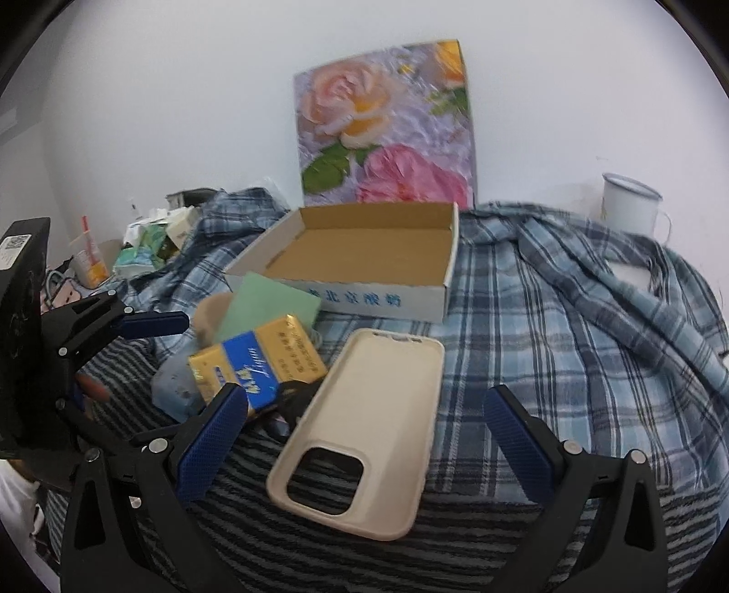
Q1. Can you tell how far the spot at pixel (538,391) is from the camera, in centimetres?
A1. 15.5 centimetres

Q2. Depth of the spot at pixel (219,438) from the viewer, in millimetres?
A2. 78 millimetres

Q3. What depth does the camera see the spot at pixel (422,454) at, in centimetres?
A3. 13.3 centimetres

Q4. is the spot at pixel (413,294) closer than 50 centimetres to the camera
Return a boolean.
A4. True

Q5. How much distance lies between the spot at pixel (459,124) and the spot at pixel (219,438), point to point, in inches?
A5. 16.9 inches

